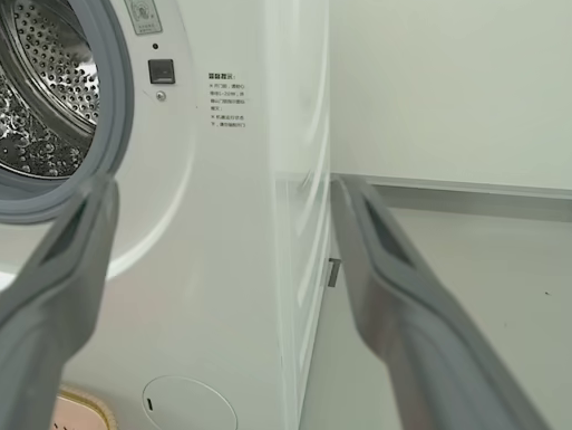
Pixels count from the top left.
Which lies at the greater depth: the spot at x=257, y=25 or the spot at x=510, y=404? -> the spot at x=257, y=25
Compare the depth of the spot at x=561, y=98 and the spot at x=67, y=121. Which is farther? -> the spot at x=561, y=98
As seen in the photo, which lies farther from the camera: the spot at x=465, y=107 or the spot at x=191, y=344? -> the spot at x=465, y=107
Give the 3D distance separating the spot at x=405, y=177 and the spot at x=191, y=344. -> about 26.2 inches
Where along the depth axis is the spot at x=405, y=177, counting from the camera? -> about 43.2 inches
